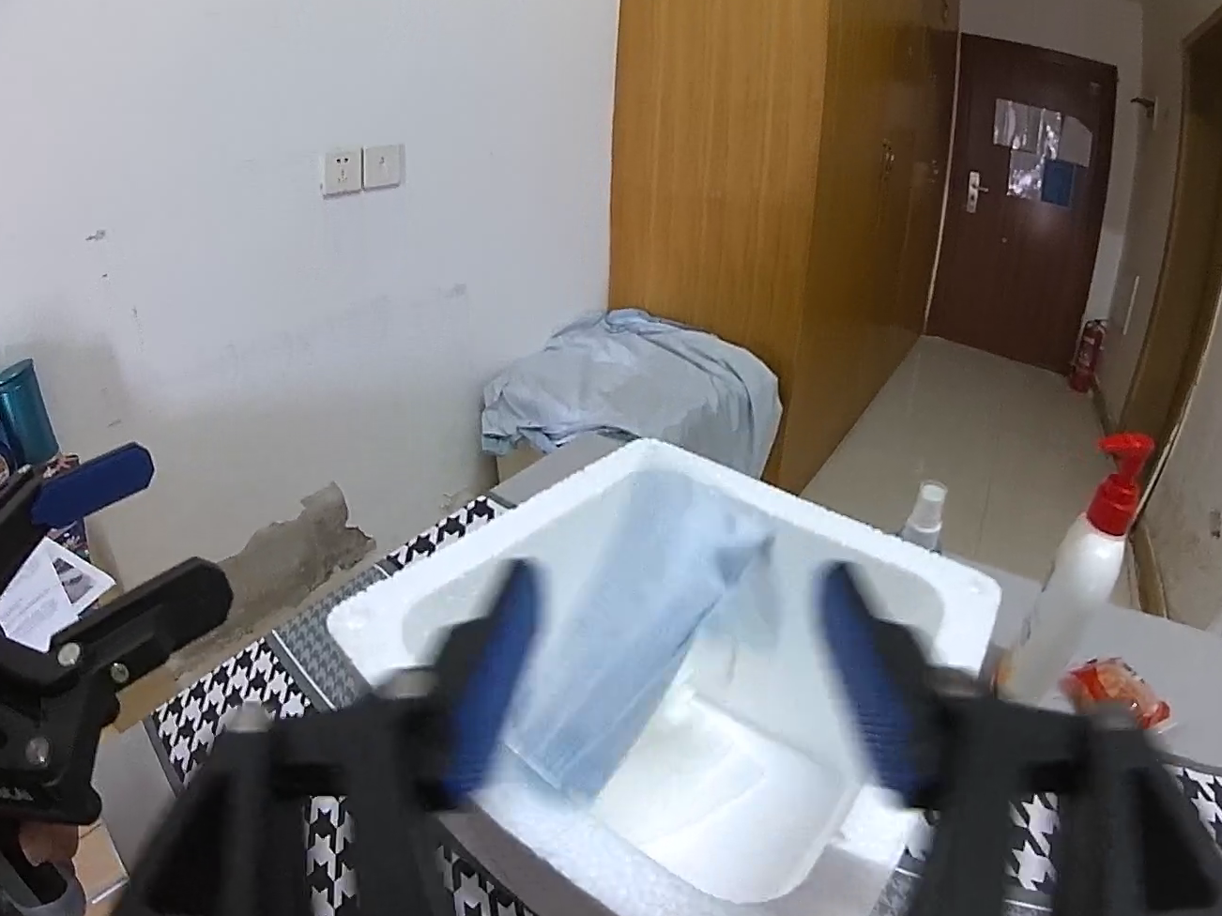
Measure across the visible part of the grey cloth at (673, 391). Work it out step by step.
Physical span ~ 68.4 cm
Opposite edges: (496, 376), (779, 400)
Span in pixels = sqrt((779 - 496)**2 + (400 - 376)**2) = 284 px
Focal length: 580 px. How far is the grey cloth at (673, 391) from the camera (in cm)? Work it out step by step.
Depth = focal length * physical span / span in pixels = 580 * 68.4 / 284 = 139.7 cm
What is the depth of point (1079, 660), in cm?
32.8
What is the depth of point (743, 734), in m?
0.278
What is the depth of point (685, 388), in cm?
128.0
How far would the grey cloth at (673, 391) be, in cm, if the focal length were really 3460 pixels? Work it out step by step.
Depth = focal length * physical span / span in pixels = 3460 * 68.4 / 284 = 833.3 cm
